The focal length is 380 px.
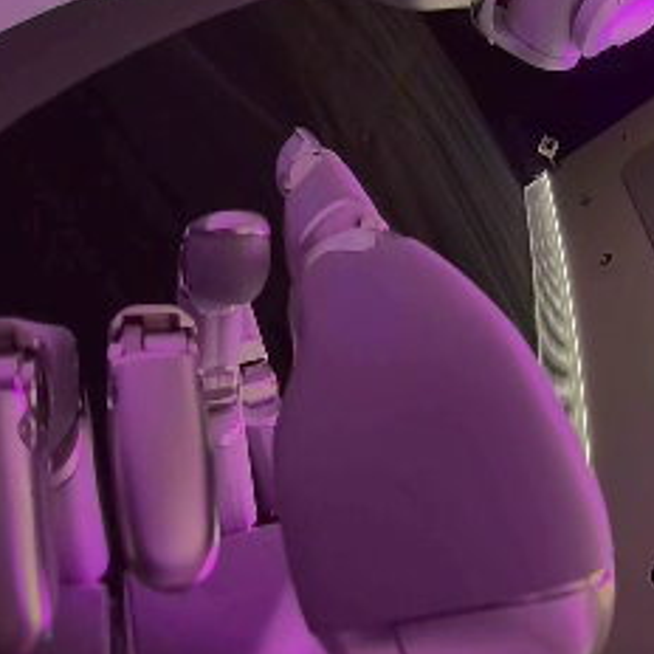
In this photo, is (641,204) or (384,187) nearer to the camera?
(384,187)

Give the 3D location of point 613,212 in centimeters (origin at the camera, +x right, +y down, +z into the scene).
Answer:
(176.2, -53.5, 191.2)

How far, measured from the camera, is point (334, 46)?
3.833 ft

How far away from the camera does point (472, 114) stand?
2.41 meters

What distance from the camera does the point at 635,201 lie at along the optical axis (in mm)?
1799

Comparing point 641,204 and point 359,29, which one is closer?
point 359,29

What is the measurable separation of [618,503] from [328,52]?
168.2 centimetres

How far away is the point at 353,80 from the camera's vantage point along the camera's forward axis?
1203mm

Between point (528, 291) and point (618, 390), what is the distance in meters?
0.76

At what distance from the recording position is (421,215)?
1272mm

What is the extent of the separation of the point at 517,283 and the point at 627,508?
1.07 metres

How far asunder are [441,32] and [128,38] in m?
2.81

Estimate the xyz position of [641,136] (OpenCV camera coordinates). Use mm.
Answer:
(2212, -1026, 1994)

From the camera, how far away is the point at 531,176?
2.73 meters

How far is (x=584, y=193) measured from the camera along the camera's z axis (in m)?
2.21

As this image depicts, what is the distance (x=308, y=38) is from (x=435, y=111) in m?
0.95

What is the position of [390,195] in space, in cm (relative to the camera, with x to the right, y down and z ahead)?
(19.9, -32.5, 114.5)

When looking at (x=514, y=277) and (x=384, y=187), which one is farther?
(x=514, y=277)

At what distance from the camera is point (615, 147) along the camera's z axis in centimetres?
215.5

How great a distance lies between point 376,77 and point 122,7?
129.2 cm

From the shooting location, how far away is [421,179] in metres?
1.37
